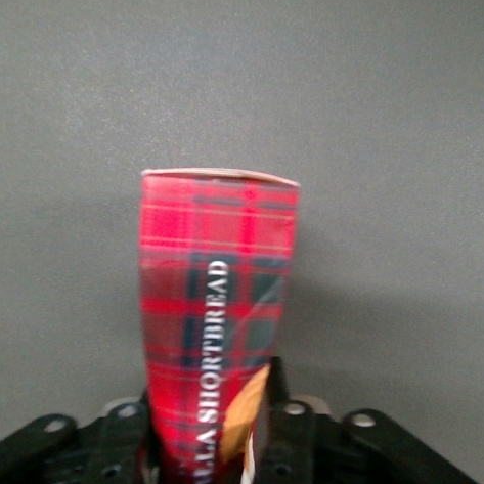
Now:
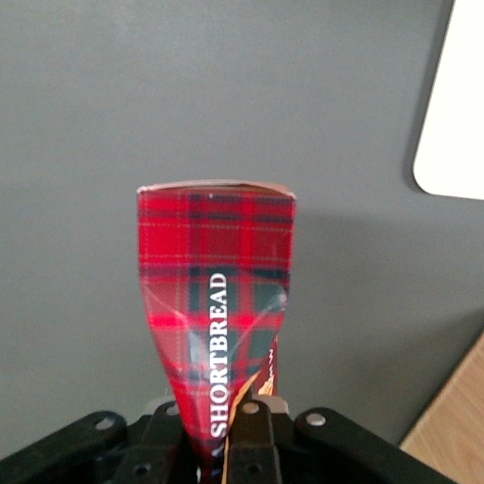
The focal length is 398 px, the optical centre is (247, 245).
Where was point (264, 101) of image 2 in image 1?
[371, 284]
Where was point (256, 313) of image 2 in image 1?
moved
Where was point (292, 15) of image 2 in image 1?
[438, 117]
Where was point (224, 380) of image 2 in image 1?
moved
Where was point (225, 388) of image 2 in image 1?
moved
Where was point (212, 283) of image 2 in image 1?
moved
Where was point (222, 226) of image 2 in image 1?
moved
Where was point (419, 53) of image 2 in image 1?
out of view
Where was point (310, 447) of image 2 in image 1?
on the gripper
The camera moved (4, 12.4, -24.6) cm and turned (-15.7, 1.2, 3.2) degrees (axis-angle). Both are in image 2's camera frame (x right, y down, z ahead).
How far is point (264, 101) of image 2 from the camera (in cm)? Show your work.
In image 1: (371, 284)
Lens distortion: small
Without the rotation = (371, 284) rotated by (15.7, -1.2, -3.2) degrees = (362, 167)
Disparity in x = 362 − 264 = 98 px
Pixels from centre = 362 − 247 = 115 px
Depth = (focal length × move right − pixels from centre × move ahead) / disparity = (398 × 4 − 115 × (-24.6)) / 98 = (1592 − (-2829)) / 98 = 4421 / 98 = 45.1 cm
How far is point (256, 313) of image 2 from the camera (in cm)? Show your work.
In image 1: it moved, so can't triangulate
Estimated depth ≈ 9.8 cm
